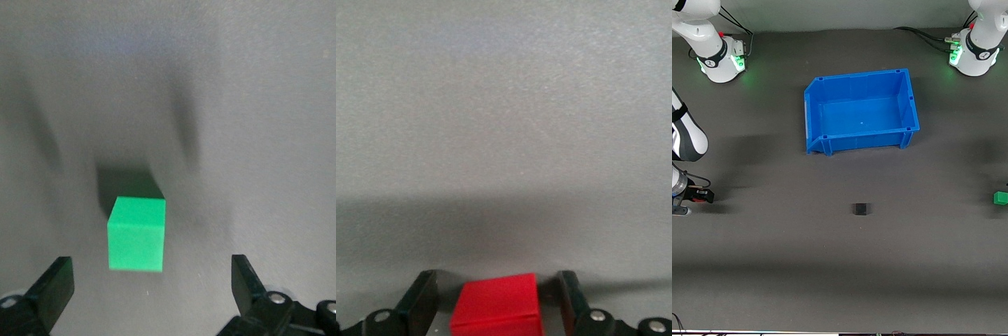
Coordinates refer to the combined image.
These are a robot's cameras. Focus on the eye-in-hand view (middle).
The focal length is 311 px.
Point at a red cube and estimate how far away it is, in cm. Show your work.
Location: (495, 318)
Edges: (451, 334), (542, 321)
Size in the image = √((542 − 451)² + (334 − 321)²) = 92 px
Real size ≈ 3.4 cm
Distance from the camera = focal length × real size ÷ size in the image = 311 × 3.4 ÷ 92 = 11.5 cm
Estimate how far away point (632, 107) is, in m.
0.139
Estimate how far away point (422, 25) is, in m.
0.136
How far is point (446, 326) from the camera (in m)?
0.150
